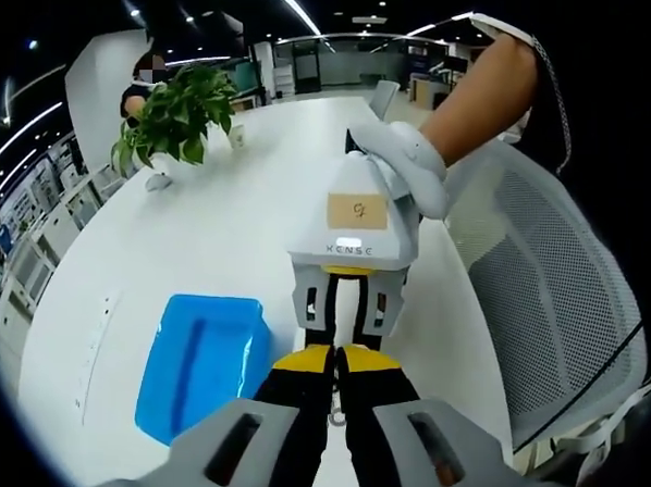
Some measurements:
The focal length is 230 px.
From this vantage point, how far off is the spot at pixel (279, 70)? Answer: 5050 mm
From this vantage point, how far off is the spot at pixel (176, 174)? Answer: 591 mm
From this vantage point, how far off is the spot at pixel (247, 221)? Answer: 397 mm
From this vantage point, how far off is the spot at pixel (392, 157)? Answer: 90 mm
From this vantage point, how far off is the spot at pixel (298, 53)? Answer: 4655 mm
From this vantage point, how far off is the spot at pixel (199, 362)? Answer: 210 mm
